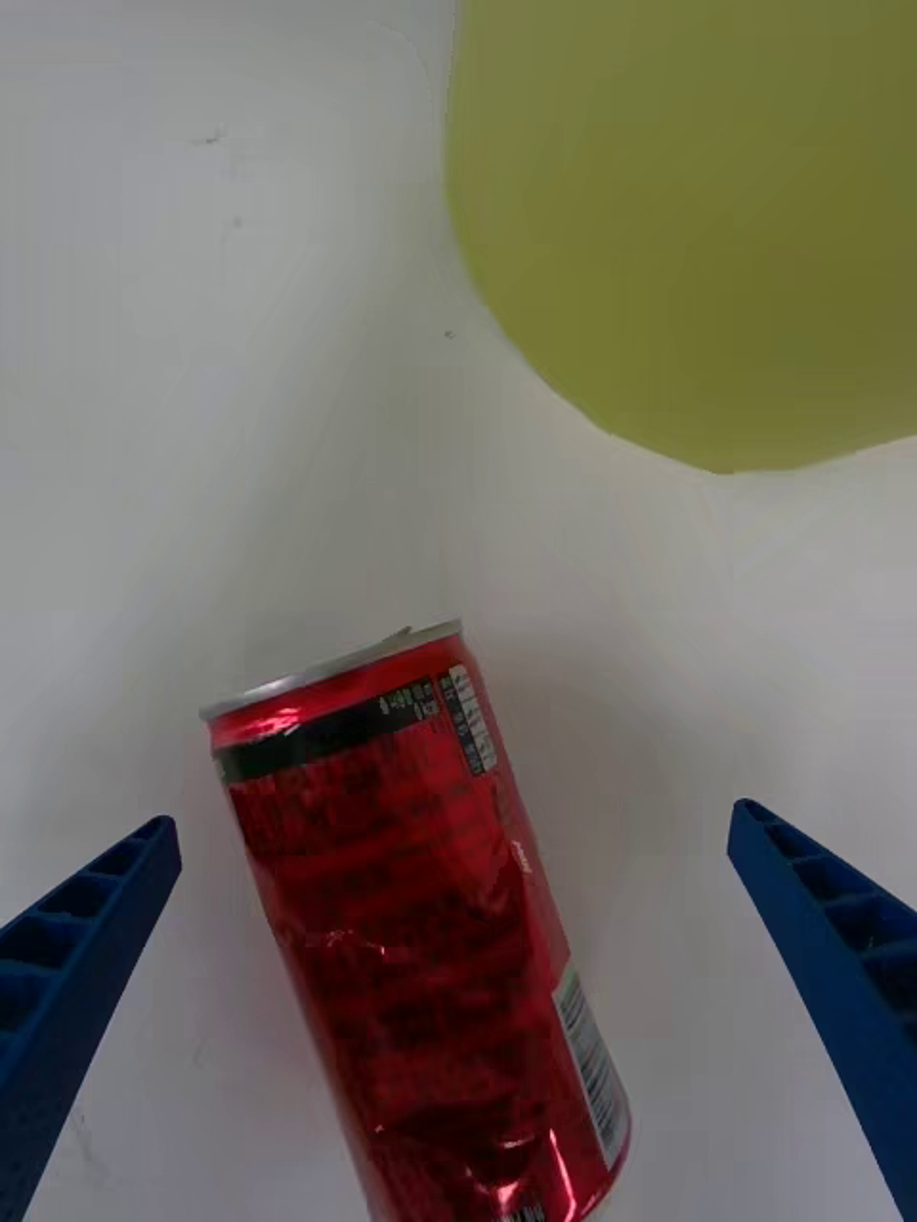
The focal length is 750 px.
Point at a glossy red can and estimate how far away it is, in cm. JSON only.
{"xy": [411, 917], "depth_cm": 12.0}
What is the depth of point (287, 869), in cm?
12.2
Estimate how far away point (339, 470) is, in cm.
17.7
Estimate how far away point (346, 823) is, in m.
0.119
